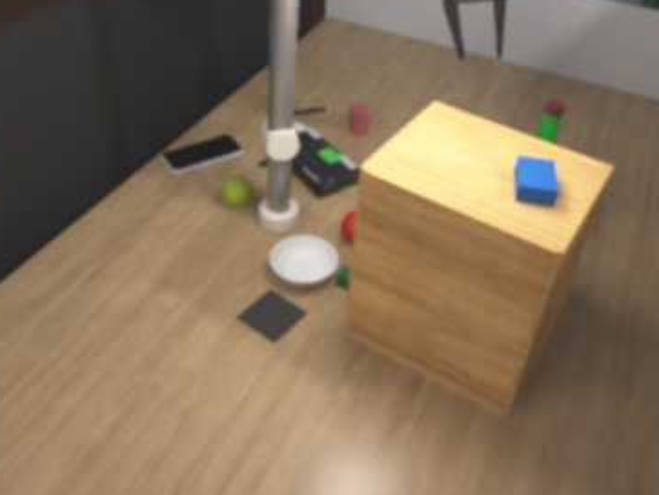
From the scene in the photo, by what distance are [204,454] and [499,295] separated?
443 mm

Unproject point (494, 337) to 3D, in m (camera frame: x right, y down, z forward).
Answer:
(0.222, 0.120, 0.947)

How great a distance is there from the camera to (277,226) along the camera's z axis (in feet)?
4.223

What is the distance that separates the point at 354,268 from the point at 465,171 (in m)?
0.224

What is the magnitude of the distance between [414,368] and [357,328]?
10.6cm

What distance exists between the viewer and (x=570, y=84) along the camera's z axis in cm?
179.9

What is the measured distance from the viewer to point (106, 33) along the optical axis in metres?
1.288

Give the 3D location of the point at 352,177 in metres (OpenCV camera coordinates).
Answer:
(0.046, -0.141, 1.396)

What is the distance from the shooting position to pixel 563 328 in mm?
1160

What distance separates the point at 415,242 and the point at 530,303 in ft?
0.543

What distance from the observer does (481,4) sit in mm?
1812

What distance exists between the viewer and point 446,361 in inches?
40.49

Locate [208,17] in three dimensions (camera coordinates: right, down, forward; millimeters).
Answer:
(-280, -530, 1578)

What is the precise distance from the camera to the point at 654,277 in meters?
1.262

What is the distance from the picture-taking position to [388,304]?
3.389ft

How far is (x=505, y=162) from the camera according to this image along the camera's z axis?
944 millimetres
